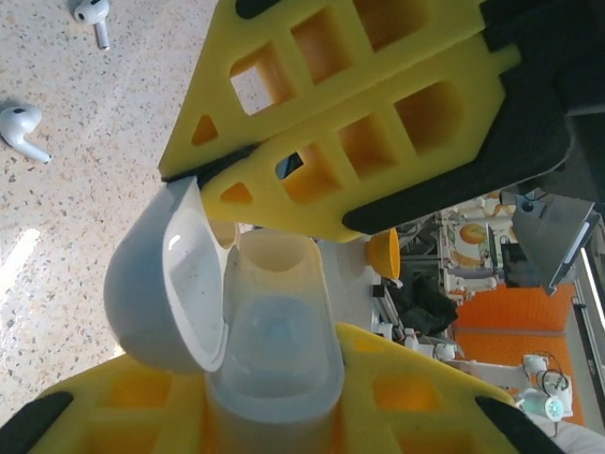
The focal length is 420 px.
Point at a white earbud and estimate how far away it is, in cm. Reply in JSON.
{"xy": [19, 121], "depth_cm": 20.0}
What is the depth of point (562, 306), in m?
2.88
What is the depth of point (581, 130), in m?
0.09
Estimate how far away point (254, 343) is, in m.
0.07
